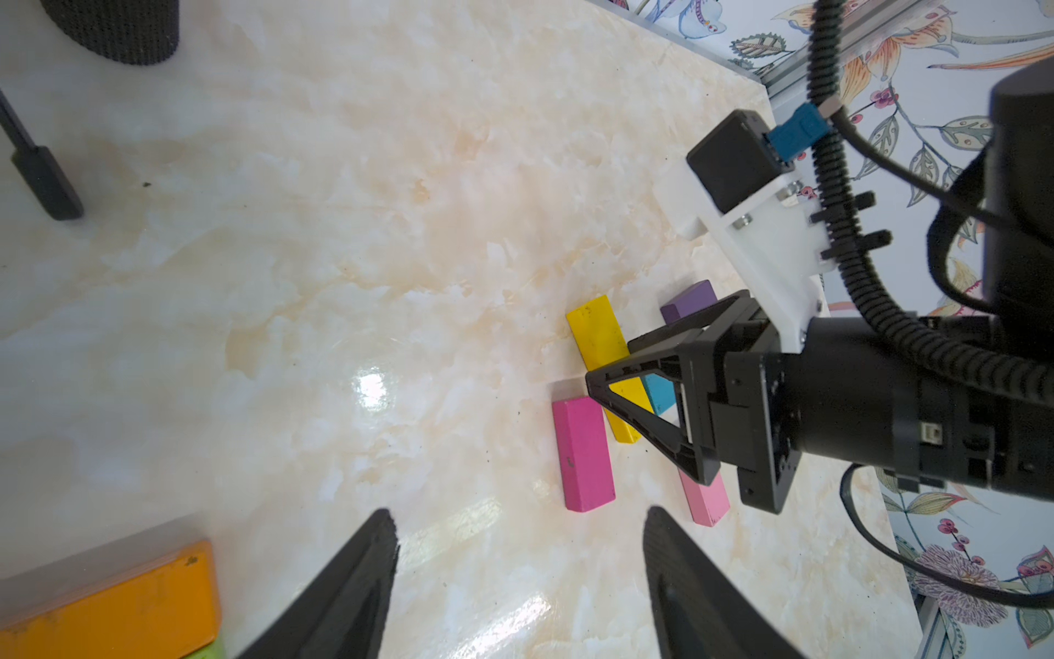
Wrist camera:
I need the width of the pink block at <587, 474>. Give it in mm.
31 mm.

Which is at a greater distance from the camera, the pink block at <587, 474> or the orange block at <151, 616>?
The pink block.

